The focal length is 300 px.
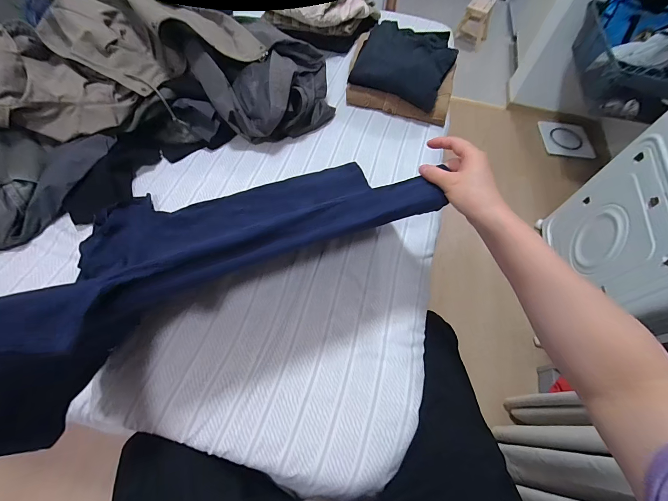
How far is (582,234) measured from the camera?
1092mm

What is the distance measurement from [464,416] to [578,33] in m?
2.042

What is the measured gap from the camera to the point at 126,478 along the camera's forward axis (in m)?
0.452

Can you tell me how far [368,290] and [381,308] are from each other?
0.043 meters

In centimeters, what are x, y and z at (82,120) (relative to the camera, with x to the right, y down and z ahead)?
(-52.2, -27.0, 62.9)

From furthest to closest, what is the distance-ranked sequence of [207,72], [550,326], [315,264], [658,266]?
[658,266] → [207,72] → [315,264] → [550,326]

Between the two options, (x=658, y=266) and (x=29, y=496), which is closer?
(x=658, y=266)

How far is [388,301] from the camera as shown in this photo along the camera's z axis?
0.575m

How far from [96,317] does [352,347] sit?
371mm

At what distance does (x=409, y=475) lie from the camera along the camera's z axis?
1.559ft

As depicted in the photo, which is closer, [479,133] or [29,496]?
[29,496]

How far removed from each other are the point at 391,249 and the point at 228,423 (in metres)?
0.429

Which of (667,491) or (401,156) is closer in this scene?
(667,491)

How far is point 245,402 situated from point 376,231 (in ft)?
1.331

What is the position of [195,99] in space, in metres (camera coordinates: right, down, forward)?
(-0.319, -0.348, 0.700)

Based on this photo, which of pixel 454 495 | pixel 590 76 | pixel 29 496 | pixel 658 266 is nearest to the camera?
pixel 454 495

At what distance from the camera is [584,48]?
1511 mm

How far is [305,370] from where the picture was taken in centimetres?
51.1

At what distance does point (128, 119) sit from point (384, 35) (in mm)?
746

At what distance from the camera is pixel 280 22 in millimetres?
976

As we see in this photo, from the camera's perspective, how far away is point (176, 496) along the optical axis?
0.435 meters

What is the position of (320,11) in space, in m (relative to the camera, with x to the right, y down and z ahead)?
(-0.038, -0.697, 0.882)

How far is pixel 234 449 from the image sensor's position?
46.6cm
